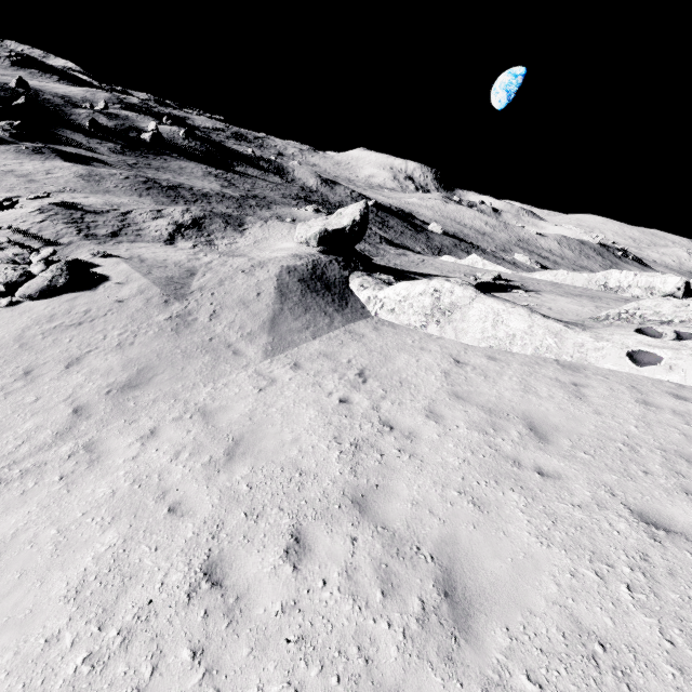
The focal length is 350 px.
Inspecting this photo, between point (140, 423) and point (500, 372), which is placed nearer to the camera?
point (140, 423)

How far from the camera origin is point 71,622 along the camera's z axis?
12.8 ft

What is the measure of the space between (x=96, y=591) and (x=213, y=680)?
195cm

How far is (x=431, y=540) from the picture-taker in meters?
4.76

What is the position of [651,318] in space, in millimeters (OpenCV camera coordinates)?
(10483, -946, 11875)

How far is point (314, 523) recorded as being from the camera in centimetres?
506

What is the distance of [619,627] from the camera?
3689 mm

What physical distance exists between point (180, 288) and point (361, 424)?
1042 cm

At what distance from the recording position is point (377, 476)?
19.5ft

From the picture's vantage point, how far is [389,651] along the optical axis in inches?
140

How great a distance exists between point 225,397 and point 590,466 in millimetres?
7716

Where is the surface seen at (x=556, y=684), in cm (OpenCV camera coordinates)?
(199, 321, 327)

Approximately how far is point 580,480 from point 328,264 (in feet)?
45.9

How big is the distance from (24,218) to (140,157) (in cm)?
6046

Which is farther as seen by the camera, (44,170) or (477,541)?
(44,170)

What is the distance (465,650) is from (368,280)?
565 inches

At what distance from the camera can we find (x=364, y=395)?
8570 mm

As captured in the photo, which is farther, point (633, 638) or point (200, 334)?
point (200, 334)

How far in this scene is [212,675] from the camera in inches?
134

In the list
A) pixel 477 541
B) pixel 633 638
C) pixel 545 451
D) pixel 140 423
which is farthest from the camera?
pixel 140 423

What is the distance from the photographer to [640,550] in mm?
4488

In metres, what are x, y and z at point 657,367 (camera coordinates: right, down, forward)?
(8.48, 0.57, 9.41)

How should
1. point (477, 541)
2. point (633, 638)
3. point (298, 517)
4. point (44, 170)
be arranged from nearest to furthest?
point (633, 638) < point (477, 541) < point (298, 517) < point (44, 170)
